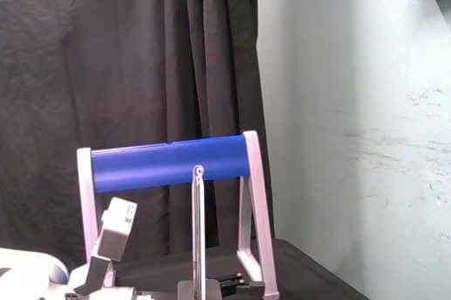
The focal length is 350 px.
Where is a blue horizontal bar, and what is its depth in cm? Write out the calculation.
Location: (159, 164)
Edges: (93, 172), (246, 154)
Apparent size = √((246 − 93)² + (172 − 154)²) = 154 px
Real size ≈ 25.5 cm
Distance from the camera = focal length × real size / apparent size = 350 × 25.5 / 154 = 58.0 cm
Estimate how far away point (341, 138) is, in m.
0.975
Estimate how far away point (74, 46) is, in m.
1.204
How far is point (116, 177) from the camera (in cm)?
55.8
